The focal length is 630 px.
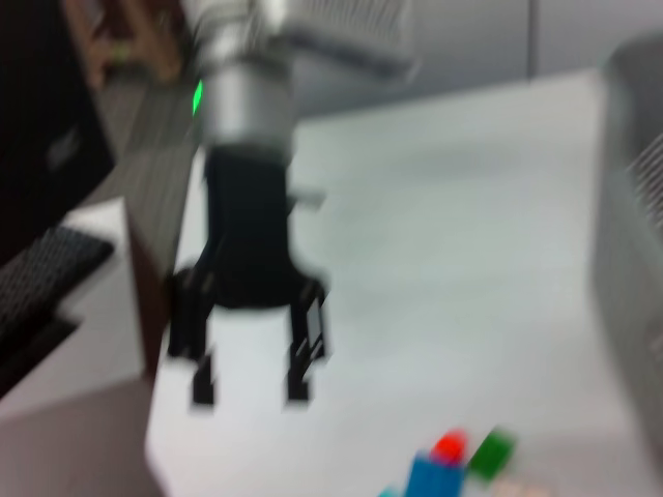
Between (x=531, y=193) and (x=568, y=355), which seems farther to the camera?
(x=531, y=193)

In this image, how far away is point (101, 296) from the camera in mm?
872

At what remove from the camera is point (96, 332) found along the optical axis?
0.82 m

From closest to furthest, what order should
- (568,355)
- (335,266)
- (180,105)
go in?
(568,355)
(335,266)
(180,105)

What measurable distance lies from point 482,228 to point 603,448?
0.736 feet

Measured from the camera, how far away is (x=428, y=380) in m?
0.46

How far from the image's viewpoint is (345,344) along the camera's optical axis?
1.622 feet

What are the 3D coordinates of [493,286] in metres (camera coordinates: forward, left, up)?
(0.510, -0.126, -0.027)

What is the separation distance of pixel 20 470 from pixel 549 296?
0.67m

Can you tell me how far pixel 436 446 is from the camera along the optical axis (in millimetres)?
418

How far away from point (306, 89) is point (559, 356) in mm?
460

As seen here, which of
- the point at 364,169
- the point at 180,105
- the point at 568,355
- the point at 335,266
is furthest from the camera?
the point at 180,105

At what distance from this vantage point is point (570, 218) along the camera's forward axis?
1.821 ft

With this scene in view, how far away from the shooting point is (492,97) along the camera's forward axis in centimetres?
71.7

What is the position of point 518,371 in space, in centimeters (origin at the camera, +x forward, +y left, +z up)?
(44.8, -12.8, -8.4)

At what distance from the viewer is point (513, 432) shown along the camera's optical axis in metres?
0.42

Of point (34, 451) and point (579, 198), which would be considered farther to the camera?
point (34, 451)

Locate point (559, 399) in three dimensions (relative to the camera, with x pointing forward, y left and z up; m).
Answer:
(0.427, -0.150, -0.099)

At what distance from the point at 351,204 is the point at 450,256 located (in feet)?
0.41

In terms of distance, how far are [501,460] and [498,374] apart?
0.211ft

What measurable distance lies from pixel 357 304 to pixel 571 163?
26.2 centimetres

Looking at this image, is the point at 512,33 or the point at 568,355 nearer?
the point at 568,355

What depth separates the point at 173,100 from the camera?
2305mm
